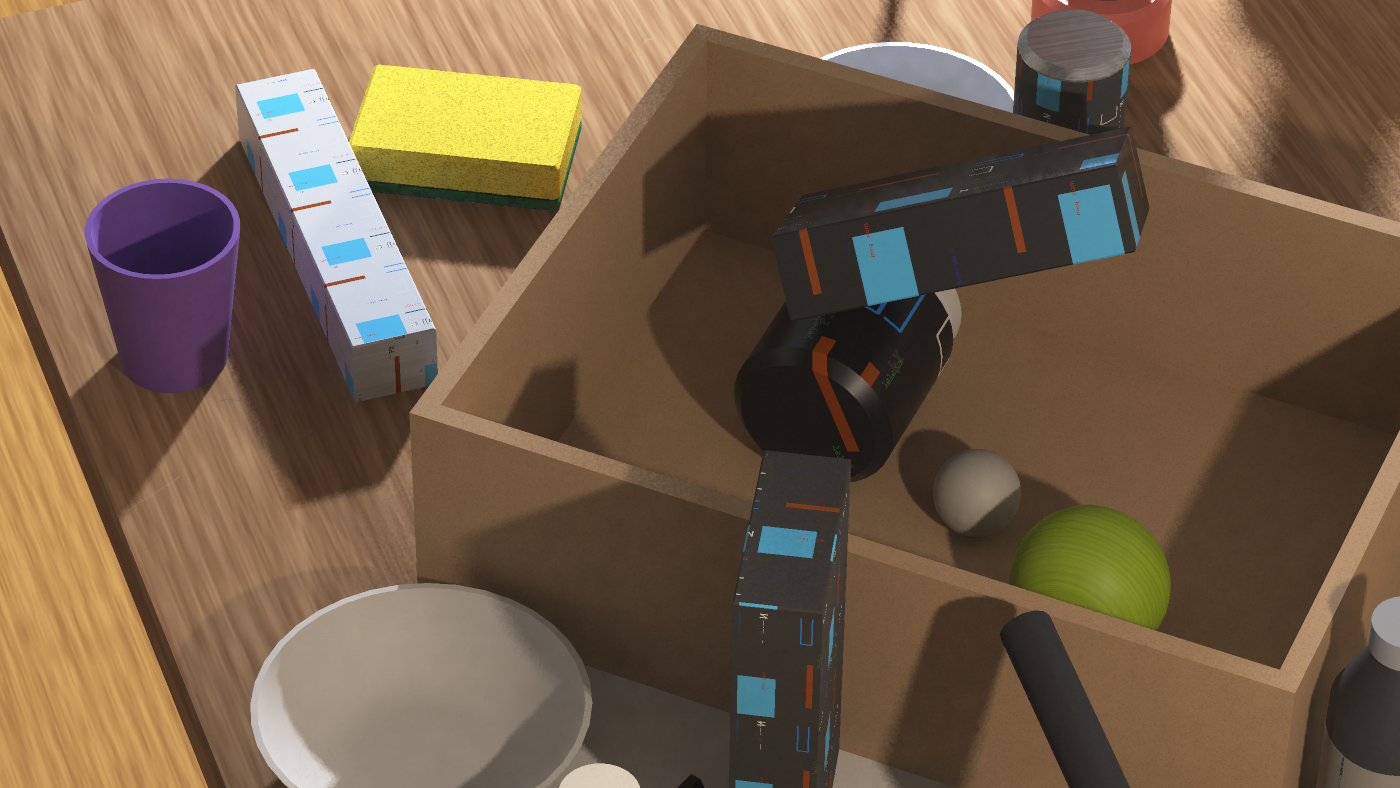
Find the distance between the jar @ (x=846, y=378) and the camera. A rough figure will do. Answer: 7ft from the camera.
Tell me the distance from the camera to the surface at (x=394, y=104). A rough figure will do. Answer: I'd say 7ft.
Please determine how far apart the sponge @ (x=467, y=136) and the ball @ (x=977, y=492) are. A rough figure will do. Answer: Best guess: 1ft.
How much distance separates the camera from the surface at (x=282, y=519)? A rough figure will do. Answer: Approximately 7ft.
I want to know how far the cup @ (x=167, y=279) is from the camera. A rough figure will do. Answer: About 7ft.
Please tell me the depth of the sponge @ (x=467, y=136) as seen from the camera. A rough figure will do. Answer: Around 7ft.
